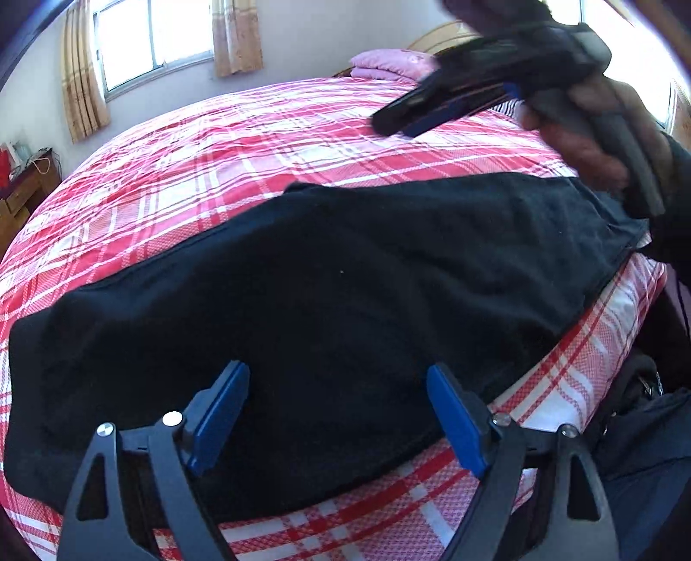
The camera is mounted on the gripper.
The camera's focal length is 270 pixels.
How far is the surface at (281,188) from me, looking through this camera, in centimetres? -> 21.0 centimetres
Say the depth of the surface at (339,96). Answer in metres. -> 0.554 metres
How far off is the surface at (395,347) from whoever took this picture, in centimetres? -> 11.6 centimetres
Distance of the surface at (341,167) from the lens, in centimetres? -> 24.4 centimetres
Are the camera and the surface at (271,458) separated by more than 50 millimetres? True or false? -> true
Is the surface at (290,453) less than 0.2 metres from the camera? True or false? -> true
